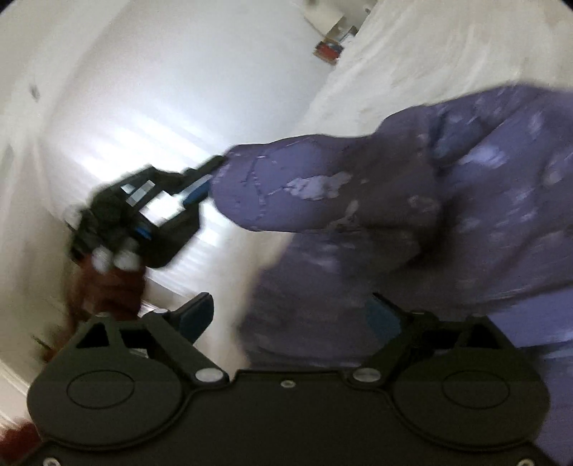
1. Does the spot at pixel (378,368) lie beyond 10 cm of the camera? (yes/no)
No
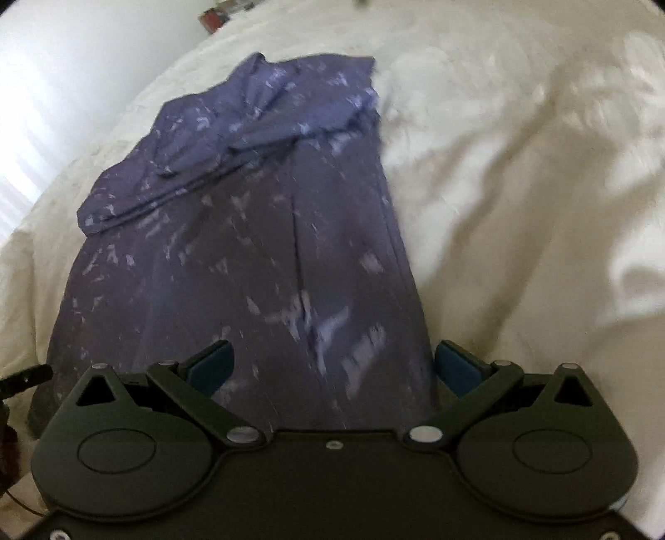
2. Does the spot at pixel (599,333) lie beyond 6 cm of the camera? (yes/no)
Yes
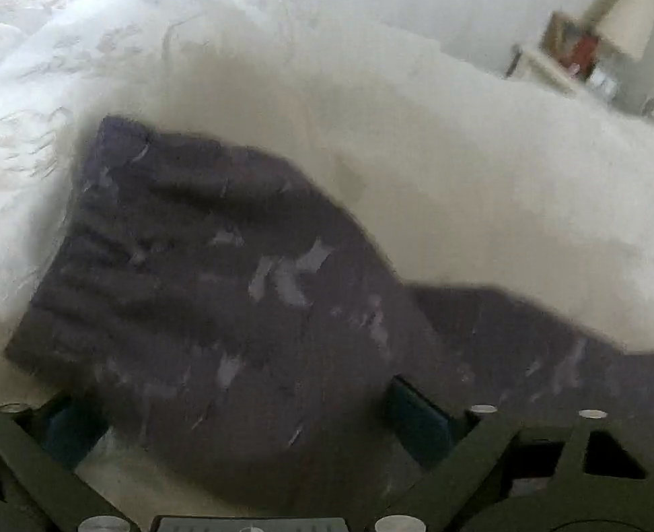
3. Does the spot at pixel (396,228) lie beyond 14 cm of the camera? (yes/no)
Yes
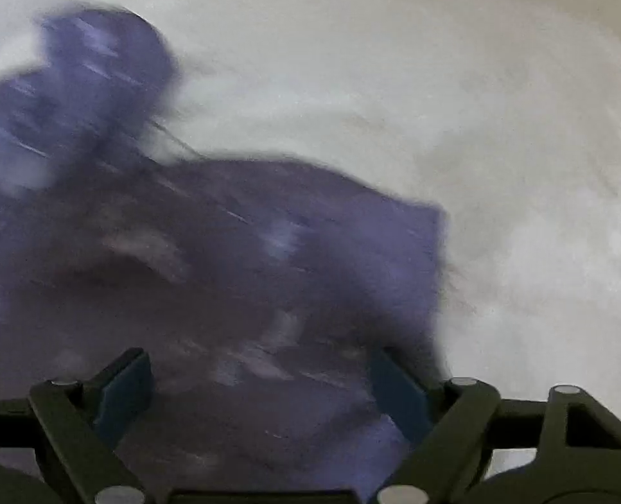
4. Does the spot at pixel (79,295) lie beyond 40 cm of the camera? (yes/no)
No
